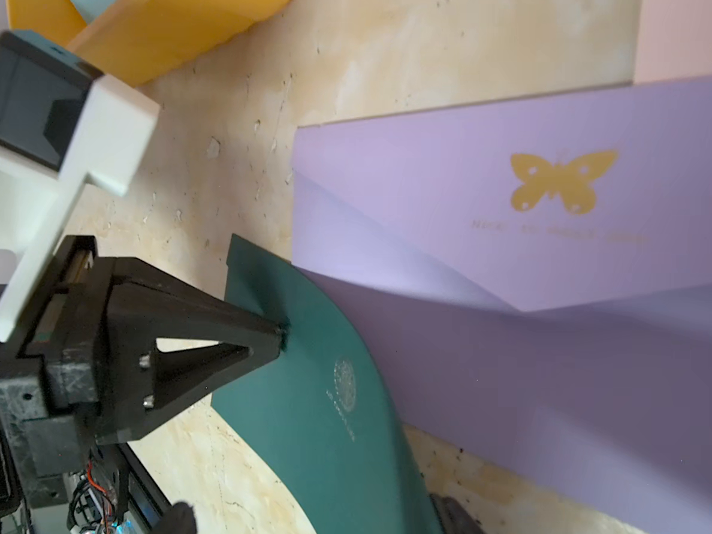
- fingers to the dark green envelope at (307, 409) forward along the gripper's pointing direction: 9.4 cm
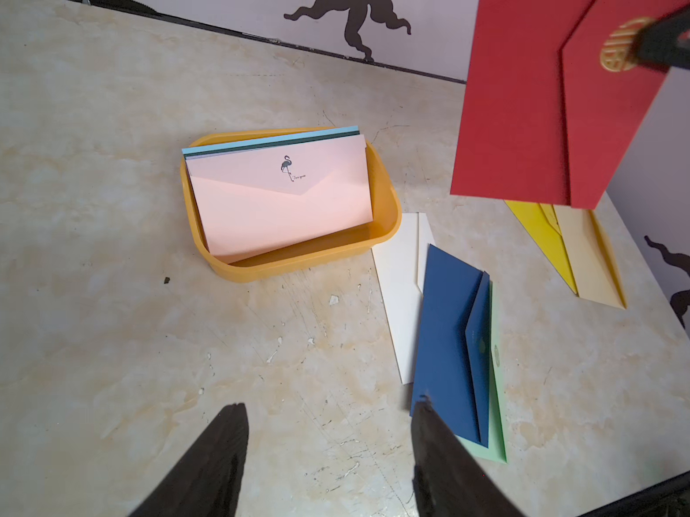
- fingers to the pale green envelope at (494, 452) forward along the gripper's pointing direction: 14.9 cm
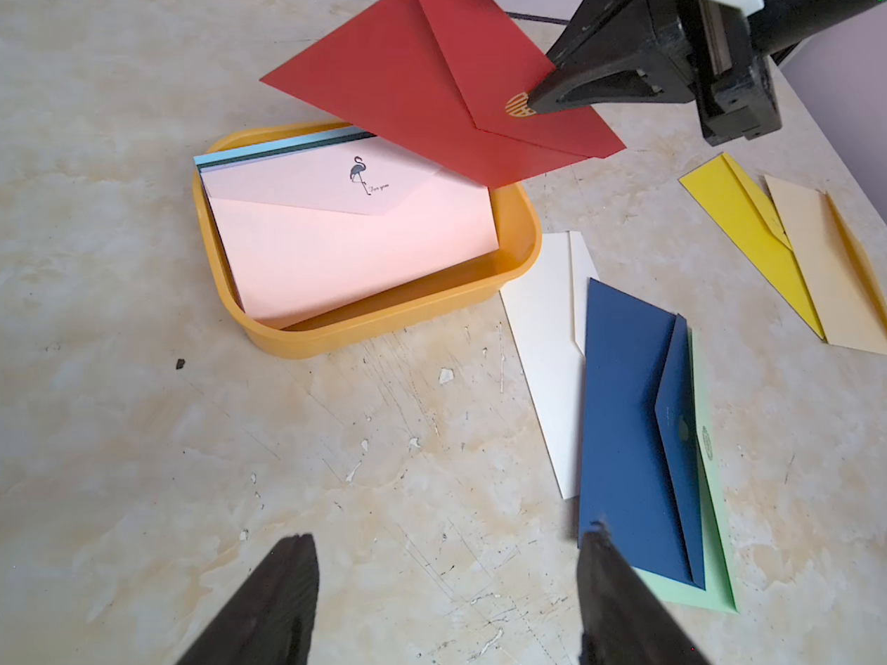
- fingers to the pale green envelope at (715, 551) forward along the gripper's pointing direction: 18.0 cm
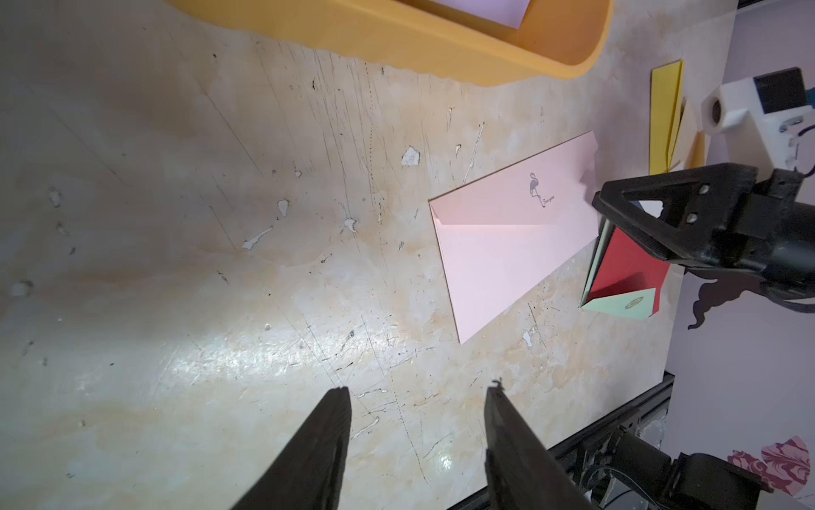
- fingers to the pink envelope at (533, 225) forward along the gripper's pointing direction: 17.7 cm
